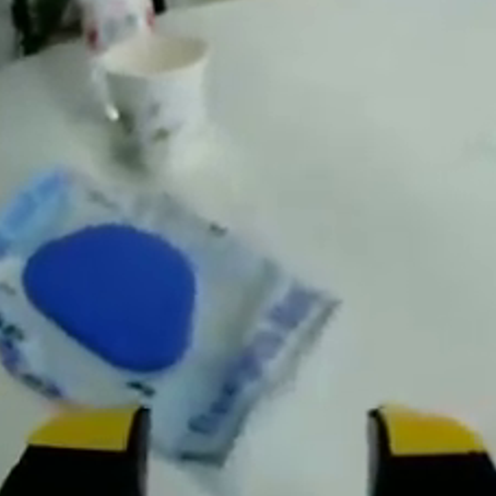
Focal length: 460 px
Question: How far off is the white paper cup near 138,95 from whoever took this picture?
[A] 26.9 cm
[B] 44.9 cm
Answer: A

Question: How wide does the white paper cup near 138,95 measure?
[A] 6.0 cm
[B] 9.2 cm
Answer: A

